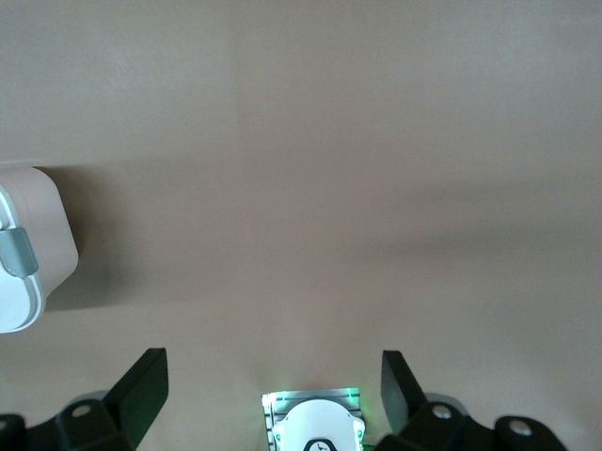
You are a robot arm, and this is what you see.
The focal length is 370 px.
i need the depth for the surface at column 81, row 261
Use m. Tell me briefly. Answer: Roughly 0.641 m from the viewpoint.
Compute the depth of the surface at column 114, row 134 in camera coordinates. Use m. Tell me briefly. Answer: About 0.573 m from the camera.
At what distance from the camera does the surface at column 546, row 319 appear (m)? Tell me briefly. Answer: I'd estimate 0.682 m.
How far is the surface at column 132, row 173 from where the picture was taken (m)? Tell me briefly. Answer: 0.592 m.
